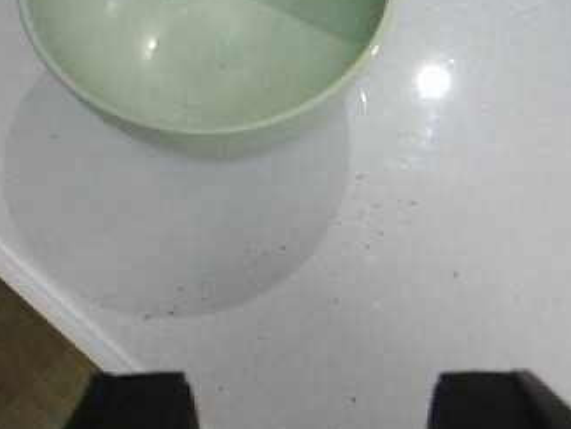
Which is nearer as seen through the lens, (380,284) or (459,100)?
(380,284)

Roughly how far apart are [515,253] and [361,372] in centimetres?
7.7

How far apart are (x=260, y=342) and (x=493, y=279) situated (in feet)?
0.302

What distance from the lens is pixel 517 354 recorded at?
0.318 m

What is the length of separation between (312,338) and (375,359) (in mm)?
24

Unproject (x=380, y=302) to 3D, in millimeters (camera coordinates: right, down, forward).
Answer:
(36, 33, 325)

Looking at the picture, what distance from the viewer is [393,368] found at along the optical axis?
31.5 centimetres

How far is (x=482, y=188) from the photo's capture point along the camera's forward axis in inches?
13.54

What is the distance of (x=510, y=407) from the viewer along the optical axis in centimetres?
10.2

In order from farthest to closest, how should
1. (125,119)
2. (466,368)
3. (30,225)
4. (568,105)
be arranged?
(568,105) → (30,225) → (466,368) → (125,119)

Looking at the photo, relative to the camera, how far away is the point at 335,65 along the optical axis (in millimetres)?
334

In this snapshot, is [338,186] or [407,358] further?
[338,186]

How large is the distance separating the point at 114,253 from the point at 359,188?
99mm

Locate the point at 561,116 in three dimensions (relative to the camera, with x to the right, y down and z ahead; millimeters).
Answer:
(115, -41, 358)

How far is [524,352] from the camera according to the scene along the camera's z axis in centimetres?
31.8

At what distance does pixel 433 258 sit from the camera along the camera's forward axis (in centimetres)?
33.2

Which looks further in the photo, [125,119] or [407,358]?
[407,358]

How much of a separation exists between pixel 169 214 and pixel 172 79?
0.182ft

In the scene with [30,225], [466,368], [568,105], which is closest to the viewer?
[466,368]

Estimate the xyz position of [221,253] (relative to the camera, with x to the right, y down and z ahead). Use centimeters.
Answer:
(-2.5, 1.5, 33.1)

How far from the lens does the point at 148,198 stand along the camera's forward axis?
13.37 inches

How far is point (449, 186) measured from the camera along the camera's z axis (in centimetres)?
34.4

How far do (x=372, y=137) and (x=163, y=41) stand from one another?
94 mm
